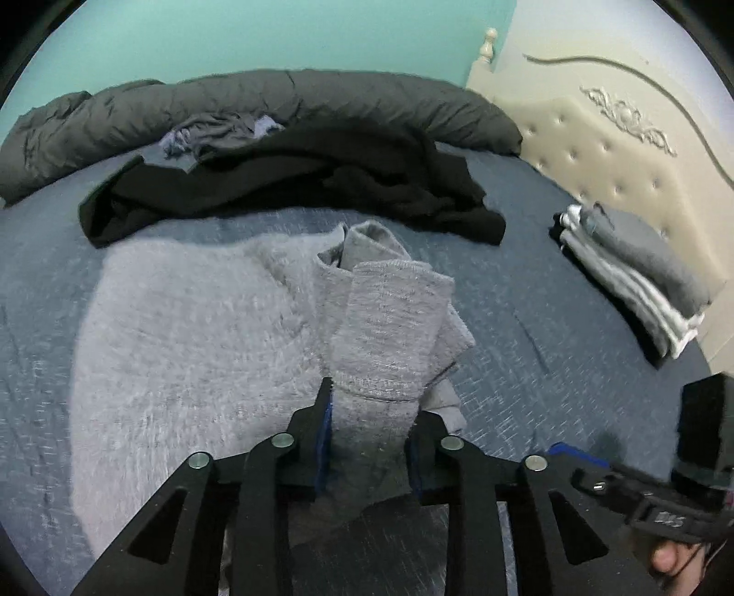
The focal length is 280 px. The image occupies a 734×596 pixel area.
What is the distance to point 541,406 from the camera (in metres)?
0.23

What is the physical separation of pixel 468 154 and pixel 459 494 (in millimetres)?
911

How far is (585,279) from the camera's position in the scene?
0.42m

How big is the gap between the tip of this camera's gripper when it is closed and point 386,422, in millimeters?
47

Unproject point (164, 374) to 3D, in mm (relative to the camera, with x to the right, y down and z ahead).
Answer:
(-112, 34, 124)

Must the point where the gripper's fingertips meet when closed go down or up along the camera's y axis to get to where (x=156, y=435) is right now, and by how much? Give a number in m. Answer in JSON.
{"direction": "down", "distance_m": 0.023}

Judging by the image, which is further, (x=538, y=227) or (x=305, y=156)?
(x=538, y=227)

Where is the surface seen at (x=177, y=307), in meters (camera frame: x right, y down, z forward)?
(-0.123, -0.004, 0.153)

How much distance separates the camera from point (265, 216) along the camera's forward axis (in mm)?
323

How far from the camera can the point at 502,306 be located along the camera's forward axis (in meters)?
0.31

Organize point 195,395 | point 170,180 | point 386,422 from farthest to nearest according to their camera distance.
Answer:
point 170,180 > point 195,395 > point 386,422

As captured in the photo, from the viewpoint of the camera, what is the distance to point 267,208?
0.33 meters

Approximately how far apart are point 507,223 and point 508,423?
1.303ft

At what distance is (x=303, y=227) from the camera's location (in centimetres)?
32.4

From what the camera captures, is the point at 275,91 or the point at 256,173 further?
the point at 275,91

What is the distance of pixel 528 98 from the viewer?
680mm

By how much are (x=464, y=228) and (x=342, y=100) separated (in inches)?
19.76

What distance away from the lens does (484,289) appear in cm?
32.3

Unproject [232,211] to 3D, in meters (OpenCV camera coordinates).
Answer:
(-0.171, -0.128, 0.311)

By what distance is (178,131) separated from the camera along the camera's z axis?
37.2cm

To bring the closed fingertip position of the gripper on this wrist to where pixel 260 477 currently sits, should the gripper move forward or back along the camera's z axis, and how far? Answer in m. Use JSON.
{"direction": "back", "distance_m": 0.069}

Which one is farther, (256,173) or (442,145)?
(442,145)

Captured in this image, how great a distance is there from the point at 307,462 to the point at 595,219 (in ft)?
1.87

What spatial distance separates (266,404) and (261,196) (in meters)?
0.27

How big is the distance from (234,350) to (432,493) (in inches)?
5.17

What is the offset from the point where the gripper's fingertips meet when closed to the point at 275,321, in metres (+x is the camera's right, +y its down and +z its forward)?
(-0.057, -0.030, 0.037)

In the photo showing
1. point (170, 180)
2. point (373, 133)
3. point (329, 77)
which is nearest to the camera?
point (170, 180)
